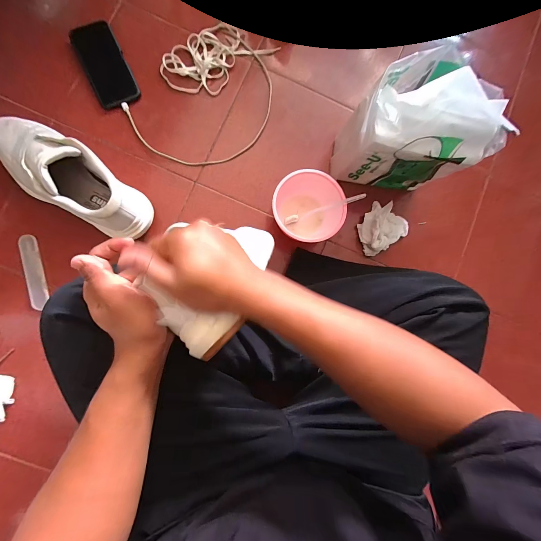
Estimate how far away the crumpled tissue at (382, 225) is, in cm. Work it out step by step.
Edges: (362, 250), (406, 220)
Physical size ≈ 11.4 cm
Size in pixels = √((406 − 362)² + (250 − 220)²) = 53 px
Focal length ≈ 270 px
Depth = focal length × physical size ÷ size in pixels = 270 × 11.4 ÷ 53 = 58.1 cm
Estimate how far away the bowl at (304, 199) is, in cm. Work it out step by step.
Edges: (271, 207), (347, 207)
Physical size ≈ 15.1 cm
Size in pixels = 347 − 271 = 76 px
Depth = focal length × physical size ÷ size in pixels = 270 × 15.1 ÷ 76 = 53.6 cm
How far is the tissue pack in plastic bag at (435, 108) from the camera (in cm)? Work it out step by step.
Edges: (330, 175), (508, 101)
Physical size ≈ 34.7 cm
Size in pixels = √((508 − 330)² + (175 − 101)²) = 193 px
Depth = focal length × physical size ÷ size in pixels = 270 × 34.7 ÷ 193 = 48.5 cm
